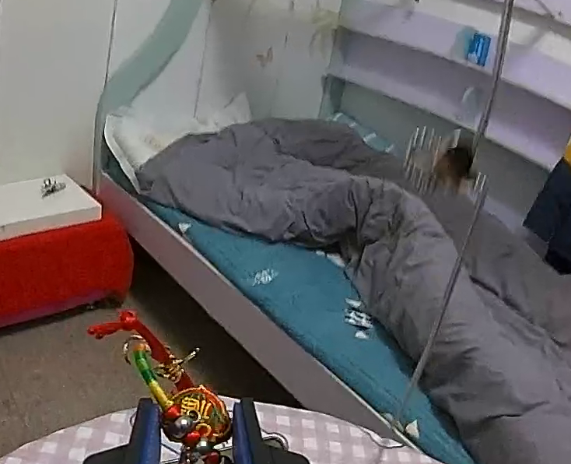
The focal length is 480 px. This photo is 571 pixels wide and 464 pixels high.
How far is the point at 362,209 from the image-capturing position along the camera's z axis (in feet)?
4.037

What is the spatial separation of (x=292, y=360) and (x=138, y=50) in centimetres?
116.5

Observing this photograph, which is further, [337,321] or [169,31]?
[169,31]

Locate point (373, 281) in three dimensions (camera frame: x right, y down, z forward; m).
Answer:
(0.217, 0.115, 1.157)

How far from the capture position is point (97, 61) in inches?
57.44

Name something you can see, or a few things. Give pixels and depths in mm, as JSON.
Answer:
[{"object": "bunk bed", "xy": [258, 335], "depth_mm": 1109}, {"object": "red stool", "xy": [7, 274], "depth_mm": 1180}]

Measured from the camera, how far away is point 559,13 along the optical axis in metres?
1.449

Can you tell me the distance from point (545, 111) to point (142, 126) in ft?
4.841

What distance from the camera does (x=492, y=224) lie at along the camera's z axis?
4.562 feet

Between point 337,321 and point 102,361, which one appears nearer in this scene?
point 337,321

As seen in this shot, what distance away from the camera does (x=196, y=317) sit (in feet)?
5.334

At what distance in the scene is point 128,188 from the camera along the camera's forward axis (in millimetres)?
1480

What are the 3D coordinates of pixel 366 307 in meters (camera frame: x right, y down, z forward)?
(0.200, 0.177, 1.153)

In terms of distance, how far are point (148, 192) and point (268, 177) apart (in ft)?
1.204

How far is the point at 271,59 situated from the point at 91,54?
0.801m

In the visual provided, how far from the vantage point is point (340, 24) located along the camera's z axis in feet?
6.995

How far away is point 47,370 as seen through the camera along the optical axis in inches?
48.48

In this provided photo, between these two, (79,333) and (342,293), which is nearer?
(342,293)
